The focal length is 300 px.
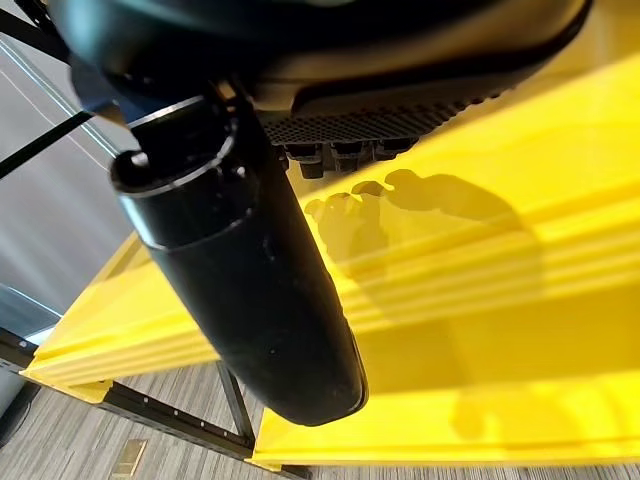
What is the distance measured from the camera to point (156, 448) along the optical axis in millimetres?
1002

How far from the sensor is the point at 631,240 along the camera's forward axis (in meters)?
0.12

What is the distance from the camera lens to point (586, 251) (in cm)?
12.6

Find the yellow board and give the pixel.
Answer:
(481, 300)

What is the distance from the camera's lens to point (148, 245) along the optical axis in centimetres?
6.4

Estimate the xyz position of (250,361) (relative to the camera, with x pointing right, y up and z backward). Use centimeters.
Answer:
(-1.7, -2.9, -7.7)

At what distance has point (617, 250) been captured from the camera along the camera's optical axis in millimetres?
124

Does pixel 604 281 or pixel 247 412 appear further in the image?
pixel 247 412

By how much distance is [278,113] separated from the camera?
0.07 m

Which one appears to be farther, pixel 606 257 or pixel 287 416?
pixel 606 257

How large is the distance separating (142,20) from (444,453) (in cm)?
52.2

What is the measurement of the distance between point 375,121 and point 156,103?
0.153 feet

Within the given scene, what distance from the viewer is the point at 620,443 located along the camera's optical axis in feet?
1.10

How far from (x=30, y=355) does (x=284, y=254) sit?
43.9cm

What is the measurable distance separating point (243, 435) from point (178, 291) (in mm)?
638

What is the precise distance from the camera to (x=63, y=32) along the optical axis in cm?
5.0

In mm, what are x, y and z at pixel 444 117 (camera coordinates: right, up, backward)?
(30, 30, -70)

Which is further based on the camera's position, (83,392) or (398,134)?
(83,392)
